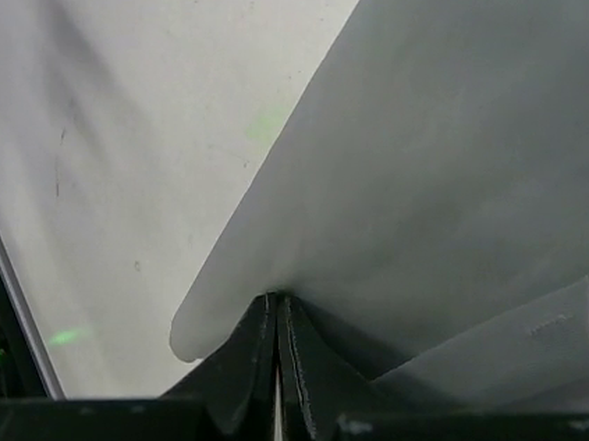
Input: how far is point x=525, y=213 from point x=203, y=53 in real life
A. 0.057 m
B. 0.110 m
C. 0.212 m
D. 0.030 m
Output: B.
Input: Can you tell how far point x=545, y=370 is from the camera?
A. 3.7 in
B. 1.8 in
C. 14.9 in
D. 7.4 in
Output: A.
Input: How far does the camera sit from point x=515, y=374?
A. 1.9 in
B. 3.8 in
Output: B.
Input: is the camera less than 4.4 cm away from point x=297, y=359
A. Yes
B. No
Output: B.
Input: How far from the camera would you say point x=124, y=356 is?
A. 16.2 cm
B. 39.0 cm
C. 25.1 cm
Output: C.
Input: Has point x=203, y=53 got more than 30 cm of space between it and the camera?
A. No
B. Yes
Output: A.
